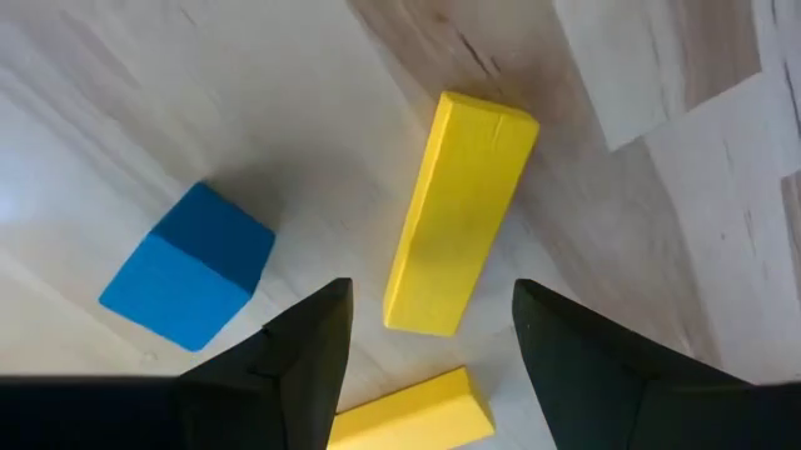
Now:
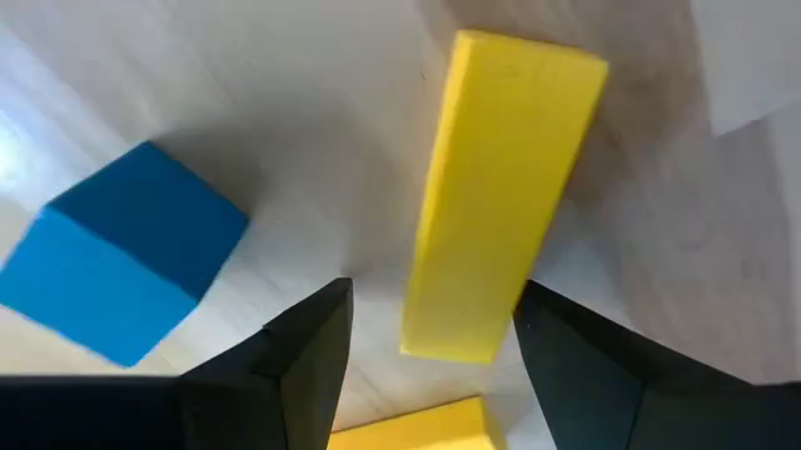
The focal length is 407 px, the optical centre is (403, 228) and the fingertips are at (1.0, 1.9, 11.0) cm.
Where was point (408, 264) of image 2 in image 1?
[392, 260]
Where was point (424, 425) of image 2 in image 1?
[422, 397]
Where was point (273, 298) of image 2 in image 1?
[292, 294]
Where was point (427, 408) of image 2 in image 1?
[422, 381]
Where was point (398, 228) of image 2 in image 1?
[386, 233]
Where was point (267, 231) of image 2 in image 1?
[290, 243]
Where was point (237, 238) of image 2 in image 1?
[269, 249]
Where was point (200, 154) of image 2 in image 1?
[238, 189]
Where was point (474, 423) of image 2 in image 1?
[463, 392]
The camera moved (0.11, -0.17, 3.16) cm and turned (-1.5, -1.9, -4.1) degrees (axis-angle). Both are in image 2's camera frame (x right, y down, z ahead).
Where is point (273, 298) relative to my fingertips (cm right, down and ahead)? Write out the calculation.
Match in image 1: (292, 294)
Lens distortion: small
Without the rotation = (292, 294) rotated by (1.5, 1.9, 4.1) degrees = (303, 275)
Shift in x = 303 - 273 = 30 px
Pixels from centre = 303 - 403 = -100 px
Depth = (focal length · move right - pixels from centre · move ahead) / shift = (407 · 0.11 - (-100) · 3.16) / 30 = (44.77 - (-316)) / 30 = 360.77 / 30 = 12.0 cm
Right of the camera = (x - centre x) · depth / focal length = (273 - 403) · 12.0 / 407 = -3.8 cm
Down from the camera = (y - centre y) · depth / focal length = (298 - 228) · 12.0 / 407 = 2.1 cm
Offset = (right, down, depth) - fingertips = (-3.8, 2.1, 12.0) - (1.0, 1.9, 11.0) = (-4.8, 0.2, 1.0) cm
Would the fingertips close on that exact spot? maybe
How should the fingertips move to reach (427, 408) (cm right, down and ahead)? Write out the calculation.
Match in image 1: (422, 381)
Lens distortion: small
Without the rotation = (422, 381) rotated by (1.5, 1.9, 4.1) degrees = (425, 371)
Shift in y = 371 - 408 = -37 px
Pixels from centre = 371 - 228 = 143 px
Depth = (focal length · move down - pixels from centre · move ahead) / shift = (407 · (-0.17) - 143 · 3.16) / (-37) = (-69.19 - 451.88) / (-37) = -521.07 / (-37) = 14.1 cm
Right of the camera = (x - centre x) · depth / focal length = (427 - 403) · 14.1 / 407 = 0.8 cm
Down from the camera = (y - centre y) · depth / focal length = (408 - 228) · 14.1 / 407 = 6.2 cm
Offset = (right, down, depth) - fingertips = (0.8, 6.2, 14.1) - (1.0, 1.9, 11.0) = (-0.2, 4.3, 3.1) cm
Would the fingertips close on that exact spot? no
